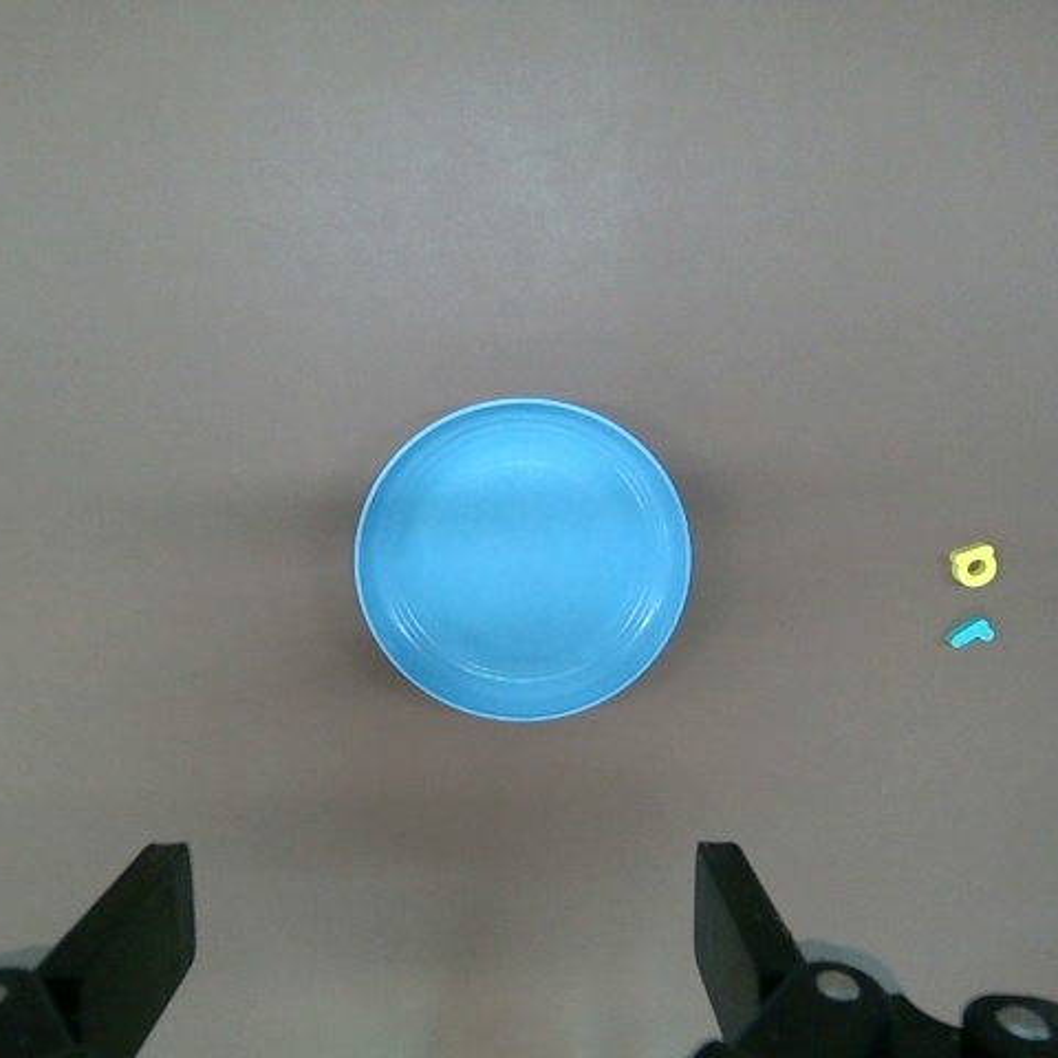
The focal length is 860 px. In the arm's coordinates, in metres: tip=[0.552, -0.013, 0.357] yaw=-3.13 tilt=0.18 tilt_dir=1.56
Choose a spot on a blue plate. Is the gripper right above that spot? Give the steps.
Blue plate: pixel (525, 530)
Spot straight below the gripper: (483, 480)
Gap right in the picture ≈ 0.025 m
Gap up in the picture ≈ -0.031 m
Picture right, in the arm's axes = (cos(yaw), sin(yaw)) = (cos(-3.13), sin(-3.13)) = (-1.000, -0.012)
Picture up, in the arm's axes = (-sin(yaw), cos(yaw)) = (0.012, -1.000)
Move = gap right × picture right + gap up × picture up = 0.025 × (-1.000, -0.012) + (-0.031) × (0.012, -1.000) = (-0.025, 0.031) m
Target = tip + move = (0.552, -0.013) + (-0.025, 0.031) = (0.527, 0.018) m
Distance to move = √((-0.025)² + 0.031²) = 0.040 m
Lined up (within 0.02 m)? 0.040 ≥ 0.02, so no
